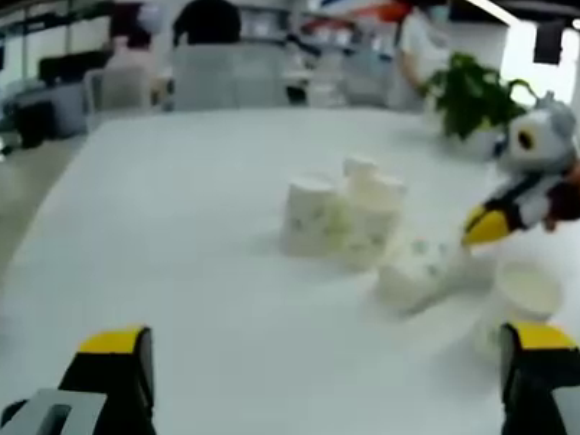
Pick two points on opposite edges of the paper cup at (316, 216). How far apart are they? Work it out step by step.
Real size ≈ 6.2 cm
Edge pixels: (284, 216), (337, 216)
Size in the image = 337 - 284 = 53 px
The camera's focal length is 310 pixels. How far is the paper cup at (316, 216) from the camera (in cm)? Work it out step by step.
Depth = focal length × real size / size in the image = 310 × 6.2 / 53 = 36.3 cm
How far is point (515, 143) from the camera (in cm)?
30.3
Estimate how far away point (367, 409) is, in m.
0.191
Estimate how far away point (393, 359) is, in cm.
23.6
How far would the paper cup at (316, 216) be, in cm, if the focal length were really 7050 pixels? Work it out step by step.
Depth = focal length × real size / size in the image = 7050 × 6.2 / 53 = 824.7 cm
